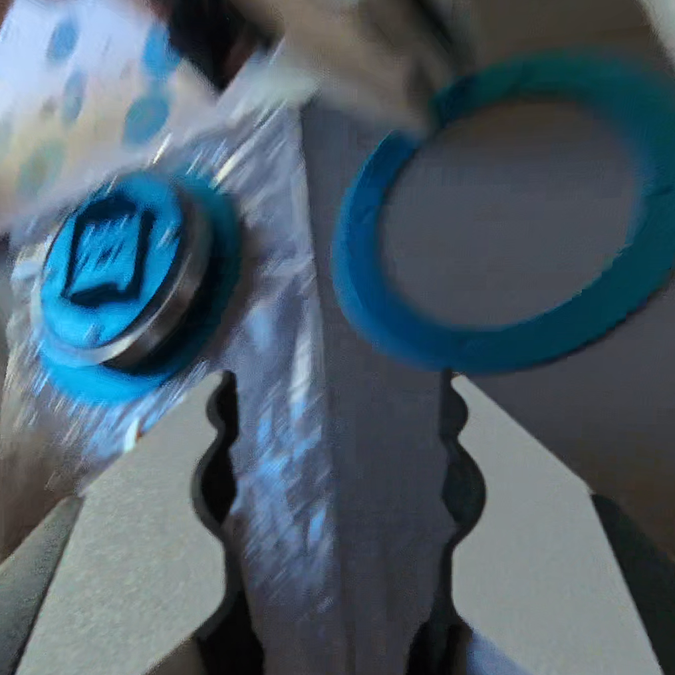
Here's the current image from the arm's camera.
1. please estimate depth for point 412,665
[m] Roughly is fine.
0.14 meters
2. Which is farther away in this picture, point 593,232 or point 116,615?
point 593,232
3. Which of the two, point 28,508 or point 483,187, is further from the camera?
point 28,508
4. Need to know if point 66,402 is further from the camera than point 495,634.
yep
5. Give an estimate of the distance between point 483,187 and point 66,402. [m] Roughly is fine.
0.21 meters
6. how far away is point 495,634 from point 412,665
[m] Roughly is fine.
0.10 meters
